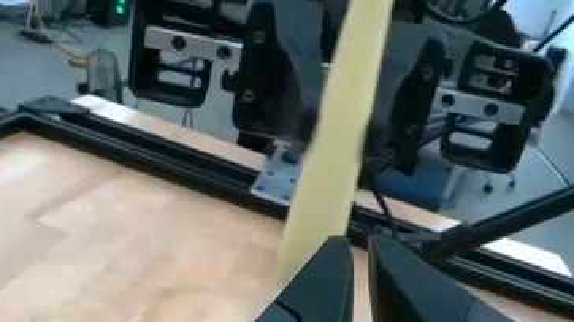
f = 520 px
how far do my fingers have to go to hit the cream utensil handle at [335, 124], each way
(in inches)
Seen from the gripper's frame, the fingertips reach the cream utensil handle at [335, 124] by moving 0.1 inches to the left, 0.5 inches up and 2.2 inches forward.

